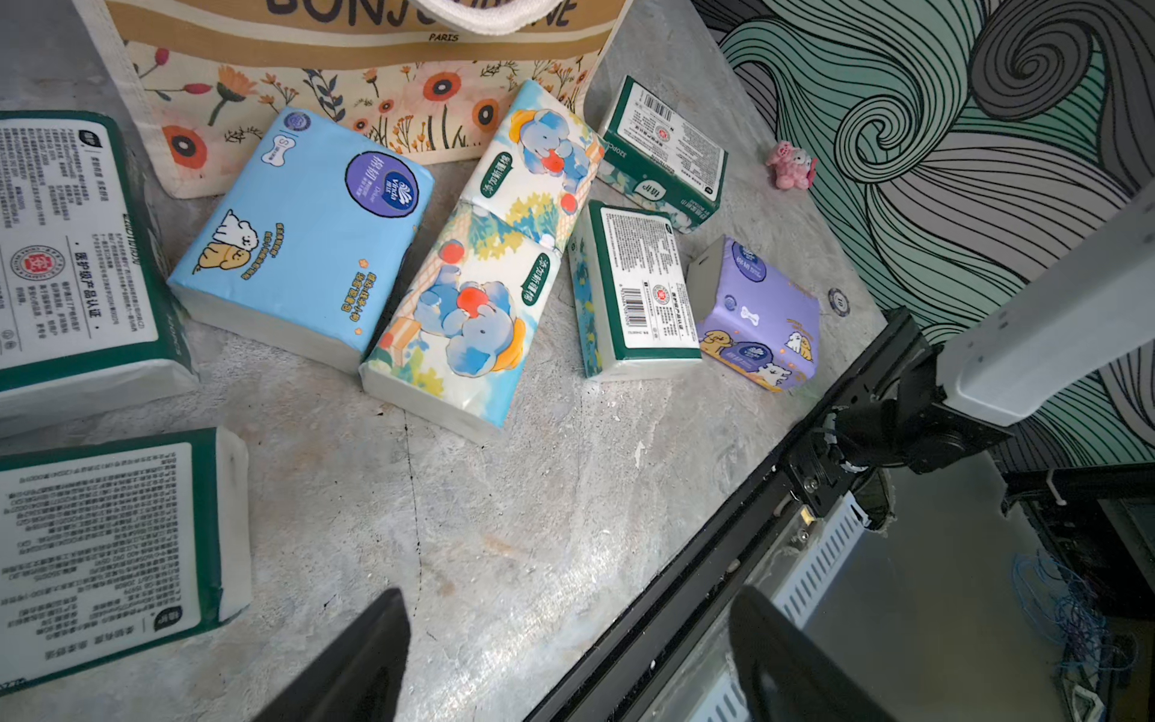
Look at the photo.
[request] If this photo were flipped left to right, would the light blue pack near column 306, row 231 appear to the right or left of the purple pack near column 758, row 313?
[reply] Right.
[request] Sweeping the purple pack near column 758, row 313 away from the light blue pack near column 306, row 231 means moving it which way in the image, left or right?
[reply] Right.
